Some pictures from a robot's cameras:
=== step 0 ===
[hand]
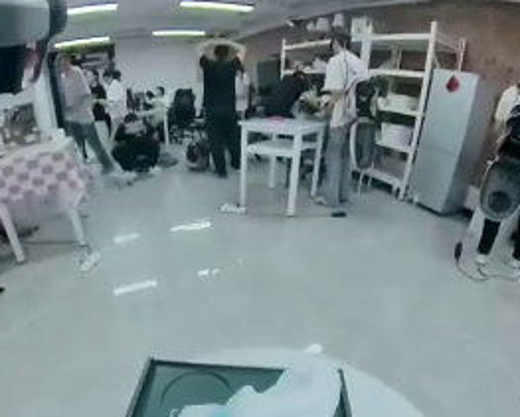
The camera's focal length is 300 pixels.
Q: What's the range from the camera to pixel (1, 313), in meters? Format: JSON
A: {"answer_m": 1.80}
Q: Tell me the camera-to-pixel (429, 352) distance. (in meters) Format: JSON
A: {"answer_m": 1.62}
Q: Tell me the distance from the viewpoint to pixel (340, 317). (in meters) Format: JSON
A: {"answer_m": 1.94}
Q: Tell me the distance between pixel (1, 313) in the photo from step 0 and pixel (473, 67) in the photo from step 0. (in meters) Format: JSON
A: {"answer_m": 6.46}
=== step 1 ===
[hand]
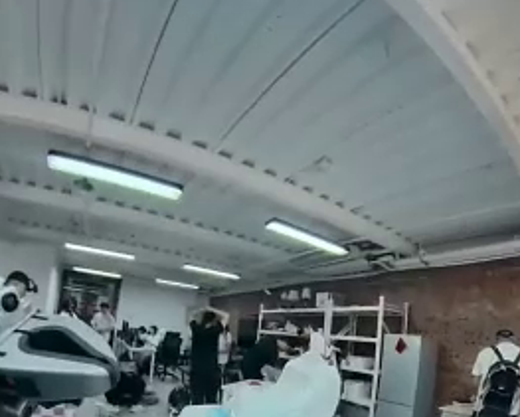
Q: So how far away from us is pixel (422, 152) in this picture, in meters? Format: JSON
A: {"answer_m": 3.11}
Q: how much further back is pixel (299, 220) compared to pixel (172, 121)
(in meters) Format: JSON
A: {"answer_m": 2.08}
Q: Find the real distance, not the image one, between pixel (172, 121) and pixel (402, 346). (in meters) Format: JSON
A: {"answer_m": 4.46}
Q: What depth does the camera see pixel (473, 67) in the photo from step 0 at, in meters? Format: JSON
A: {"answer_m": 4.09}
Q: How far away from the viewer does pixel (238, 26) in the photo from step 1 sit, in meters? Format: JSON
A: {"answer_m": 2.14}
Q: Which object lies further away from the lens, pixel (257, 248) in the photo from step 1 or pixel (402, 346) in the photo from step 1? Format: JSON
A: {"answer": "pixel (257, 248) in the photo from step 1"}
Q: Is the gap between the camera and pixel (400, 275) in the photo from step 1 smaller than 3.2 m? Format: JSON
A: {"answer": false}
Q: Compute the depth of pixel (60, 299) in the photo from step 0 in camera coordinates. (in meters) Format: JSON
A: {"answer_m": 1.99}
